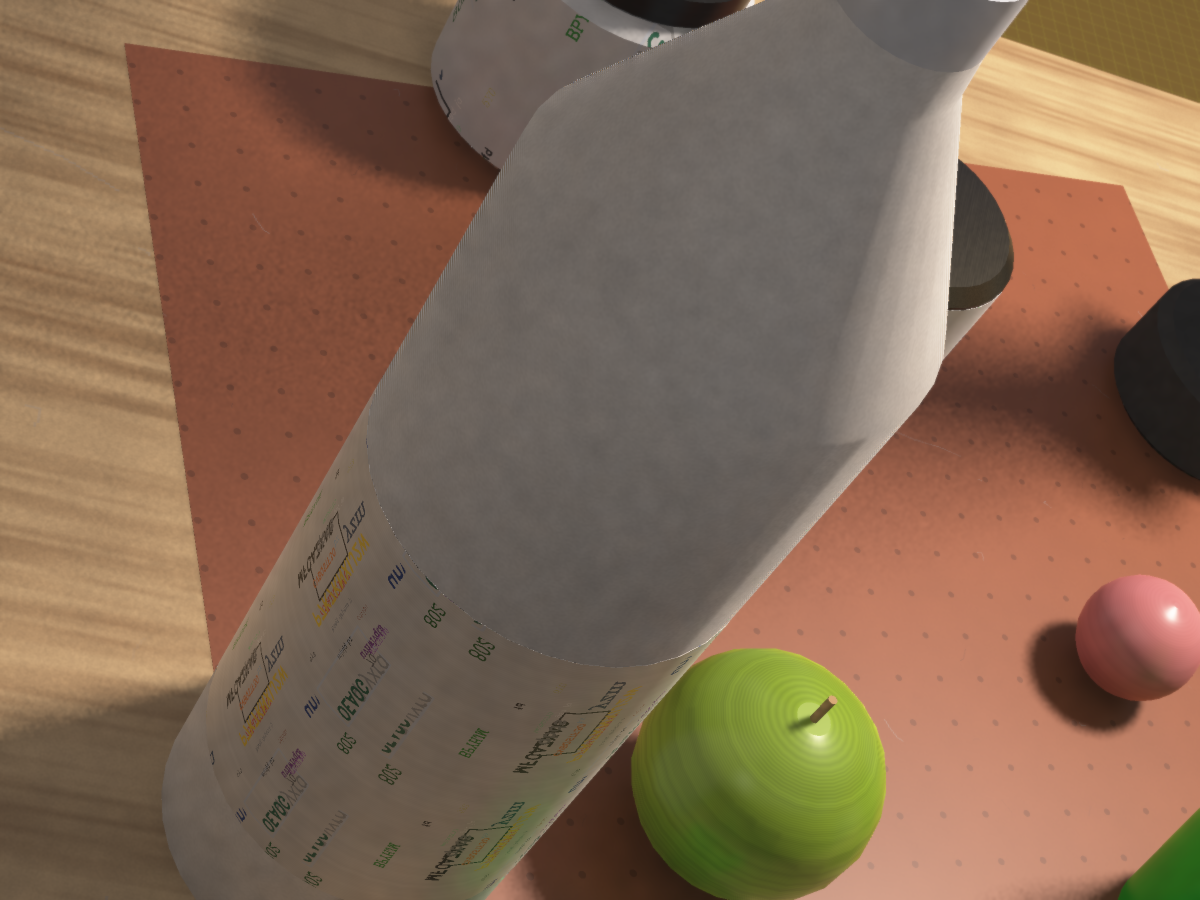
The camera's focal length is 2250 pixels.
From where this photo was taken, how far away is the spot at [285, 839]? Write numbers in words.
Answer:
Fifty-one centimetres
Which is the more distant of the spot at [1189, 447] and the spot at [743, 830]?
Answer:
The spot at [1189, 447]
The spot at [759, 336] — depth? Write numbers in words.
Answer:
Thirty-eight centimetres
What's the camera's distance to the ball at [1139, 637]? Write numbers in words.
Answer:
Sixty-nine centimetres
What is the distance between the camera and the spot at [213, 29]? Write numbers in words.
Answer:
Seventy-three centimetres
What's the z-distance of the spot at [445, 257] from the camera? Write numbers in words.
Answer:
Seventy-one centimetres
